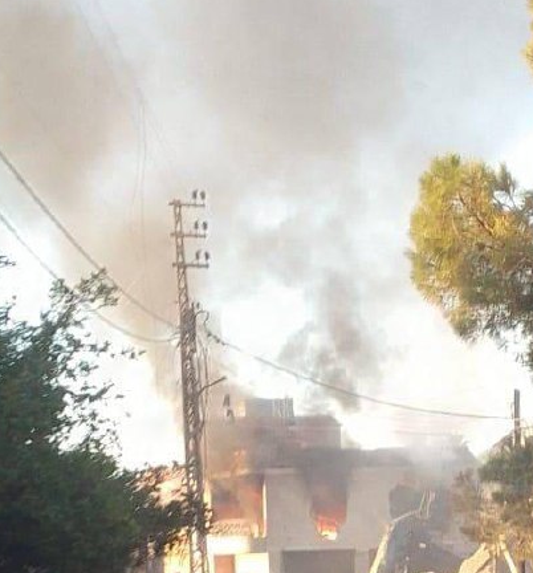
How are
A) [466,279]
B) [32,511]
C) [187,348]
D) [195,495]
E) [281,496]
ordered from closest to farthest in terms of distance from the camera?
[32,511] < [466,279] < [195,495] < [187,348] < [281,496]

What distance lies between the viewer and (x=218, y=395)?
51823mm

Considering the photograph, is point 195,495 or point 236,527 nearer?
point 195,495

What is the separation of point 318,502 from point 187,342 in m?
29.5

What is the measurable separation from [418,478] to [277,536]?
31.0ft

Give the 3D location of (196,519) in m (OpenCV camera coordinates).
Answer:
(-1.02, 3.41, 18.38)

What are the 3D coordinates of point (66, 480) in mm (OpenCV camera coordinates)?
(-1846, 1801, 11715)

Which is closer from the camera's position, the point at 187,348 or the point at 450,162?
the point at 450,162

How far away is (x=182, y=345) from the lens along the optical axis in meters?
32.6

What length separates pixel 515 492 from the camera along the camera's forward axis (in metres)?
34.4

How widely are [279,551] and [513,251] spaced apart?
48234mm

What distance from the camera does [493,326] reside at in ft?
43.5

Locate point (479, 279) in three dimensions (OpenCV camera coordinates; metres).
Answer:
(2.25, -0.08, 13.24)

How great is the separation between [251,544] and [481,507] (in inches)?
1021

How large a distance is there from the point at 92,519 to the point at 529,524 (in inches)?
945

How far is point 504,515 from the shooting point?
113 ft

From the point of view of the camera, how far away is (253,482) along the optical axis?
59079 millimetres

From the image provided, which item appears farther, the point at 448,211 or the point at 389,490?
the point at 389,490

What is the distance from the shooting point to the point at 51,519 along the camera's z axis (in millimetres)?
11462

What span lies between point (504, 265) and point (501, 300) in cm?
36

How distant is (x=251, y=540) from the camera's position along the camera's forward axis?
60.0 meters

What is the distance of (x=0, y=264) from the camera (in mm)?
11594

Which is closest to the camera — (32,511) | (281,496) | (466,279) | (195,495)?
(32,511)
